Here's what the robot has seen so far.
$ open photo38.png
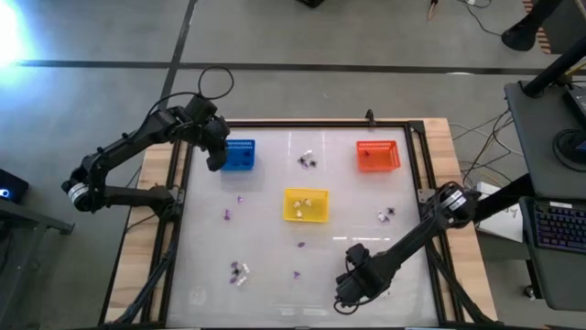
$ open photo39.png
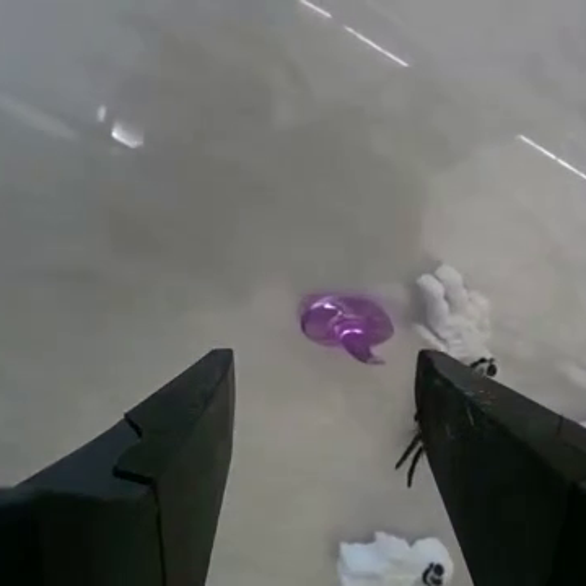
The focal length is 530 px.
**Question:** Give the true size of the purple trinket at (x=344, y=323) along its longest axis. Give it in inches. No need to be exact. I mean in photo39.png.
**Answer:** My estimate is 1 inch.

